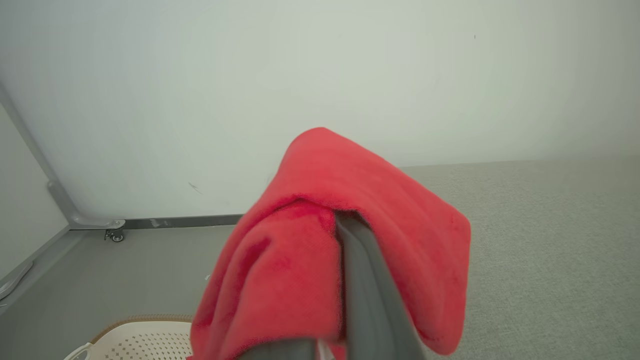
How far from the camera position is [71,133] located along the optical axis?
0.727 meters

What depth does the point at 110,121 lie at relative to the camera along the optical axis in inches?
27.97

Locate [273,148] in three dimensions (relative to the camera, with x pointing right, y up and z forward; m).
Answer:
(-0.144, 0.087, 0.748)

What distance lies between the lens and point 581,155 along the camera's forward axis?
715 mm

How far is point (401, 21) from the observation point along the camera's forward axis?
1.844 feet

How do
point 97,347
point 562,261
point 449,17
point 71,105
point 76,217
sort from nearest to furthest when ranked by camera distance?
1. point 562,261
2. point 97,347
3. point 449,17
4. point 71,105
5. point 76,217

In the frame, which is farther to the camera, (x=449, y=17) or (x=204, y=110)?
(x=204, y=110)

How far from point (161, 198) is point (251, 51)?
59.0 cm

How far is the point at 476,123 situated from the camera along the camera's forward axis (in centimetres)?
68.8

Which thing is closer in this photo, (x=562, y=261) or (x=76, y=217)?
(x=562, y=261)

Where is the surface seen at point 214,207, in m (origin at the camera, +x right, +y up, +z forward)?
(-0.375, -0.105, 0.866)

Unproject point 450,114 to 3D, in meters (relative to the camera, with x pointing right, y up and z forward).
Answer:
(0.354, 0.172, 0.678)

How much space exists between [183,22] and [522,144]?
969 millimetres

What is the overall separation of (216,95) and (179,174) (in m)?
0.306

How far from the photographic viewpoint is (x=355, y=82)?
640 millimetres

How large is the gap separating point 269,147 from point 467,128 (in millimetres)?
570

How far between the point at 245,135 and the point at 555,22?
2.693 ft

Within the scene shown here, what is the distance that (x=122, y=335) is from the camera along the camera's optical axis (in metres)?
0.456

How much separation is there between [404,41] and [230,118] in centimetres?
49.2

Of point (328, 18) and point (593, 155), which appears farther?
point (593, 155)

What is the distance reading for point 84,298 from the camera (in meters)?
0.672

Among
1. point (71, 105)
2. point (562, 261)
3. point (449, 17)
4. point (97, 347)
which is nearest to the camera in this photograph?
point (562, 261)

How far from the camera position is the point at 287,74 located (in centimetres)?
63.7
